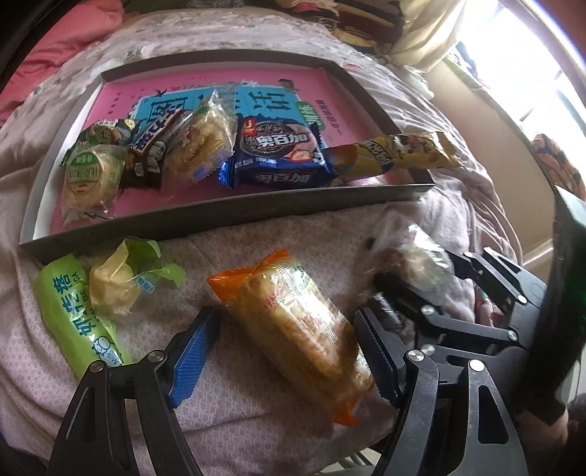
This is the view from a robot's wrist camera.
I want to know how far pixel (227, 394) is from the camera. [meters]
0.092 meters.
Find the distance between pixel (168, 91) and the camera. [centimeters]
16.6 centimeters.
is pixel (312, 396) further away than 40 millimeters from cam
Yes.
